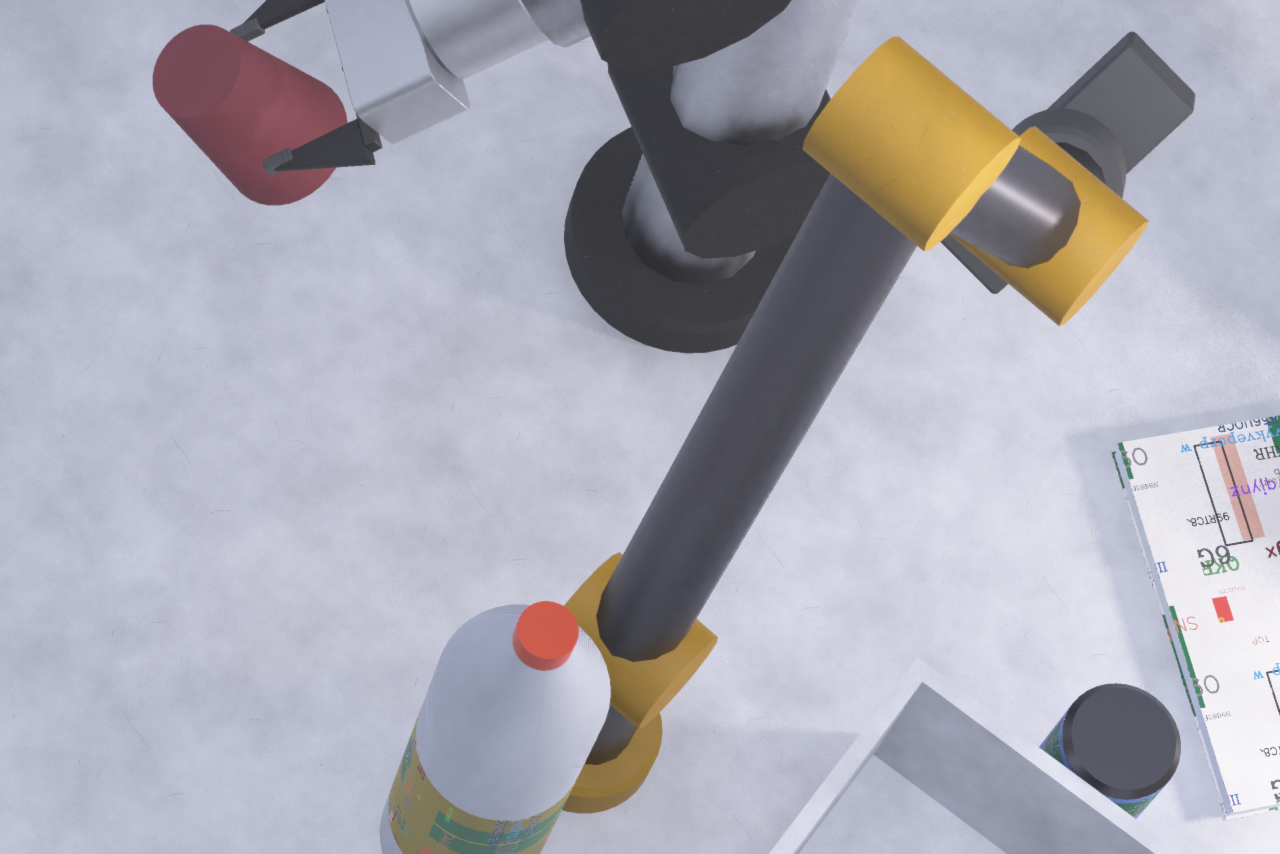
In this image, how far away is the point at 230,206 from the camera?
2.477m

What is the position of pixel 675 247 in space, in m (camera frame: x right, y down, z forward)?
(0.020, -0.102, 2.434)

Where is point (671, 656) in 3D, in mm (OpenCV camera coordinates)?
(16, 117, 2202)

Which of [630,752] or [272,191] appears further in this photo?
[630,752]

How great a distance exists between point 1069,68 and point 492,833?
0.678 metres

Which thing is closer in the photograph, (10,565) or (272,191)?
(272,191)

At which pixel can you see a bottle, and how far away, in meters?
(499,735), 2.108 meters

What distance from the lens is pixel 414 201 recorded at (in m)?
2.499

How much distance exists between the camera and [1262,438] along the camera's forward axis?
2.517 m

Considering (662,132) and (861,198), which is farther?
(662,132)

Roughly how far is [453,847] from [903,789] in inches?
11.56

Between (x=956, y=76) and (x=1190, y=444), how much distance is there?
27.2 cm

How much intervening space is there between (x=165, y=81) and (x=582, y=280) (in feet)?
1.470

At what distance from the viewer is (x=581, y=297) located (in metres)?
2.492

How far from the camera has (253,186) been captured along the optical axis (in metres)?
2.133

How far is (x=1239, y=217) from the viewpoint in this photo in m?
2.592

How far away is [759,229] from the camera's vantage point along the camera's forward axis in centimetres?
237.4

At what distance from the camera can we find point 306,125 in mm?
2116
